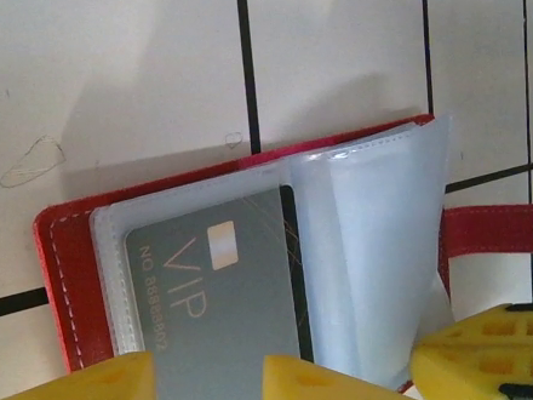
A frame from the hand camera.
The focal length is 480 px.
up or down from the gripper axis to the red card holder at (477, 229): Down.
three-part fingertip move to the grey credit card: 0.1 inches right, then 0.1 inches up, then 1.3 inches forward.
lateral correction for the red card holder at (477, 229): Right.
